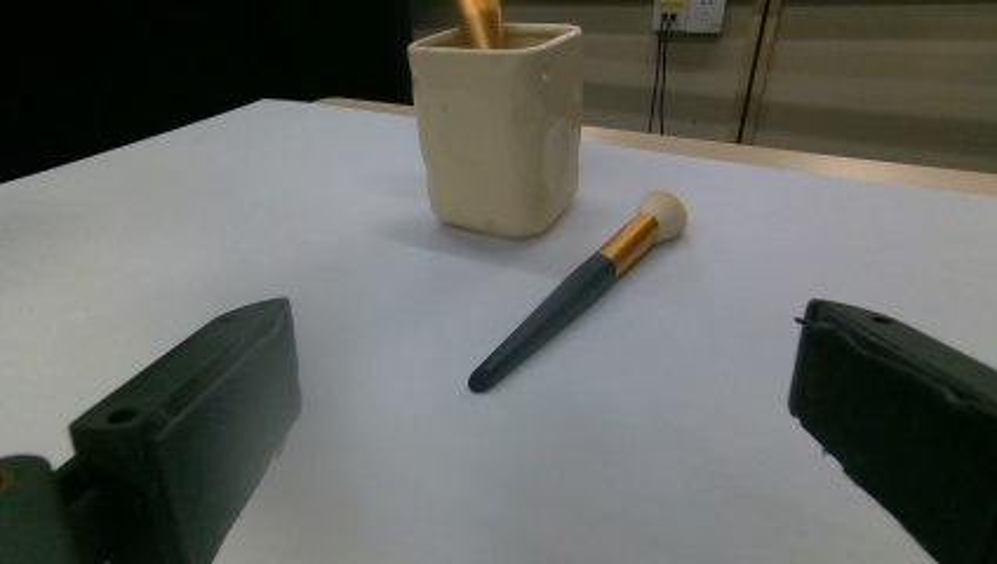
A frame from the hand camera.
The camera's distance to the cream square cup at (497, 95) comes out to 25.6 cm.
The span of the cream square cup at (497, 95) from edge to edge is 9.3 cm.
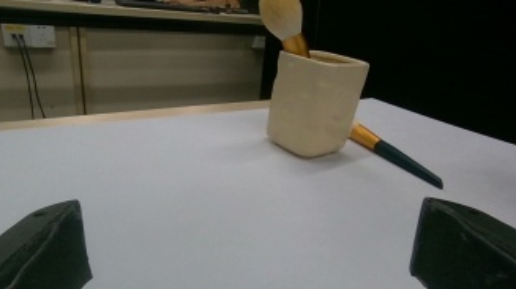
The camera's distance to the wall socket at (38, 35) comes out to 126.2 cm.
